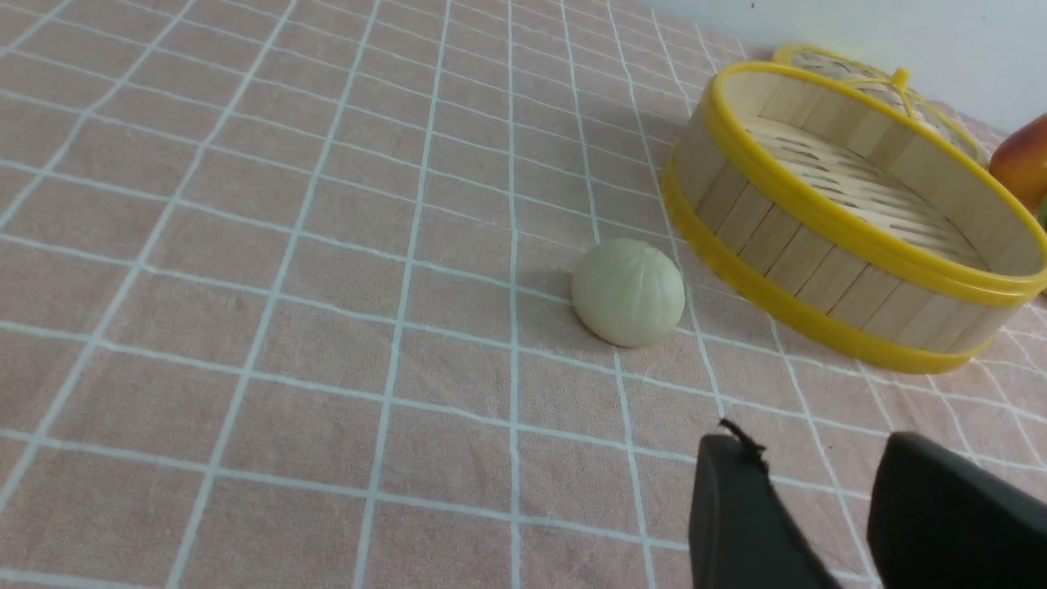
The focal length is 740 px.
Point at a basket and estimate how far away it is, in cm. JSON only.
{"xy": [863, 231], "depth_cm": 35.0}
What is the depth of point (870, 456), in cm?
33.5
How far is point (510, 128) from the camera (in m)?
0.45
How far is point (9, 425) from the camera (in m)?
0.21
